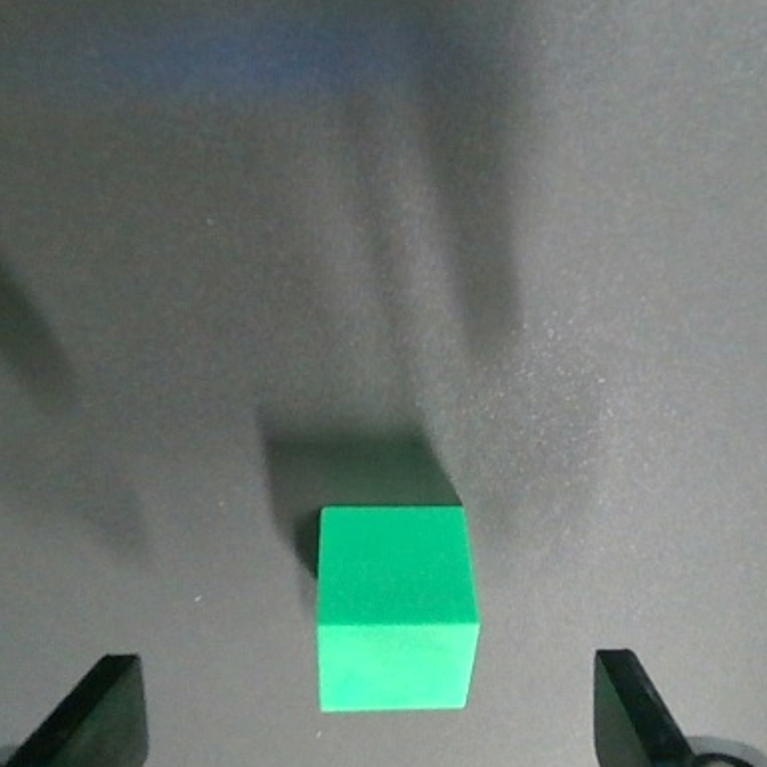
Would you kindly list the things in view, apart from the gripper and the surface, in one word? Cube
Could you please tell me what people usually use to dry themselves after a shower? A bath towel
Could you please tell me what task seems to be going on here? Picking up a block
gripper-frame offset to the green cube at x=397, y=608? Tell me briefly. Head 0.5 centimetres to the right, 1.9 centimetres up and 0.5 centimetres forward.
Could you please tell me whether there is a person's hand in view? No, there isn't one.
